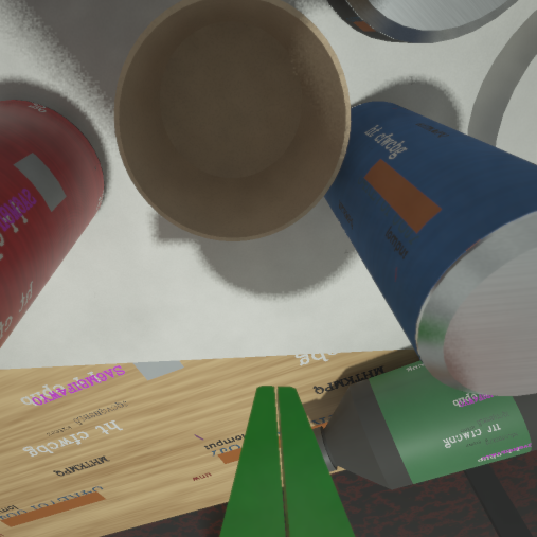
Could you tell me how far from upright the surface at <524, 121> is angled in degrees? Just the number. 90
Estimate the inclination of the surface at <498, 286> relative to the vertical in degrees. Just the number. 90
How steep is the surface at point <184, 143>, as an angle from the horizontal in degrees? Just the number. 0
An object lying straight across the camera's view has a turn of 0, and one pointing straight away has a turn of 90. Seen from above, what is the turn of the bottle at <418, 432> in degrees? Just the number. 25
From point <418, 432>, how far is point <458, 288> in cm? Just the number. 17.9
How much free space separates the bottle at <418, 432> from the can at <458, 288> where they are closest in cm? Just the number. 10.9
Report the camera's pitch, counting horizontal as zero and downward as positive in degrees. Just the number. 59
